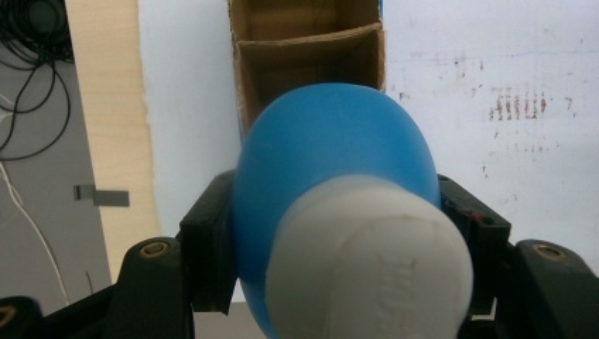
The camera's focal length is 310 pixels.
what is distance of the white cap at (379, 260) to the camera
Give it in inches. 2.0 in.
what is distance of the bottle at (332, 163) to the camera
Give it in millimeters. 72 mm.
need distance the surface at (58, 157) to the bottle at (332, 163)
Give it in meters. 1.210 m.
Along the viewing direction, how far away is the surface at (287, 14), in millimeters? 342 mm.
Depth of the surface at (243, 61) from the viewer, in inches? 8.6 in.
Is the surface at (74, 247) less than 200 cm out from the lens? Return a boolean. True
